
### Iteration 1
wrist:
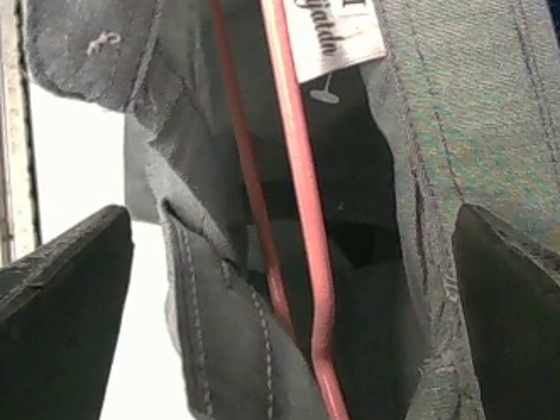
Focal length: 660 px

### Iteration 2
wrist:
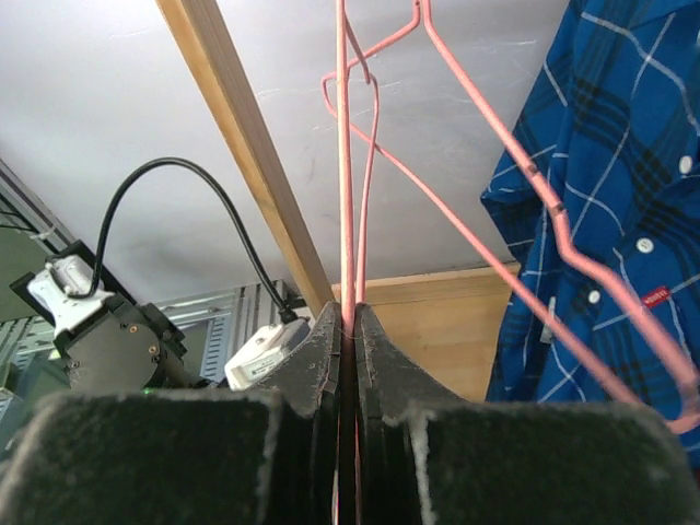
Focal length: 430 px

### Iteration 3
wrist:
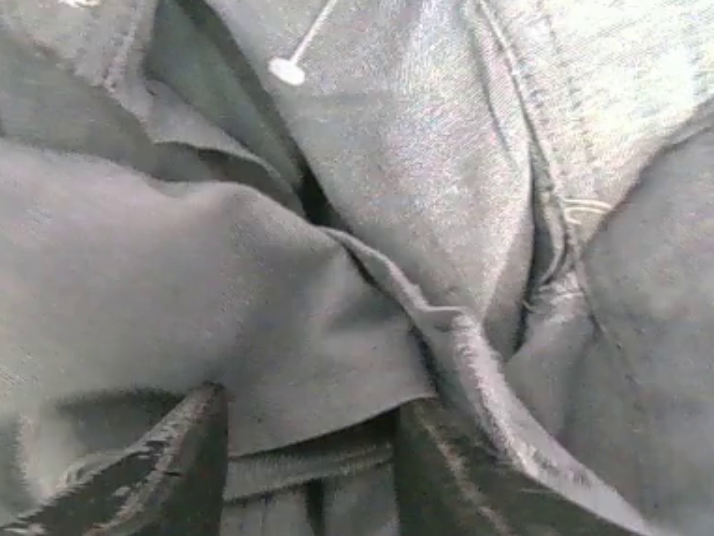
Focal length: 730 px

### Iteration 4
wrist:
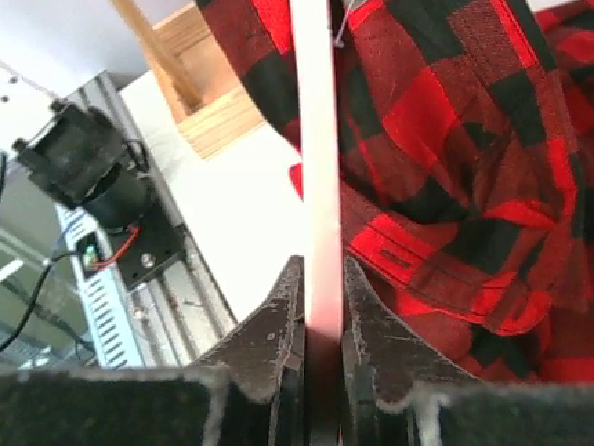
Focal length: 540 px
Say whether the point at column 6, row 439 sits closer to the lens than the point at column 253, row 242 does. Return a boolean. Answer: True
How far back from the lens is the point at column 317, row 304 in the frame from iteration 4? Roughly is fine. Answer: Approximately 11 centimetres.
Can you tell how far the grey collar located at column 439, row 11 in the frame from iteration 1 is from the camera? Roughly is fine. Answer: Somewhere near 13 centimetres.
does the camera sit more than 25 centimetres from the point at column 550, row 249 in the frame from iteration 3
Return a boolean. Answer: False
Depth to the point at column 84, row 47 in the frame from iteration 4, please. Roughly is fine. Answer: Roughly 79 centimetres from the viewpoint.
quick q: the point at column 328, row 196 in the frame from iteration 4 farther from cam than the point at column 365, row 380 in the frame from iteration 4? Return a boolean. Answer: True
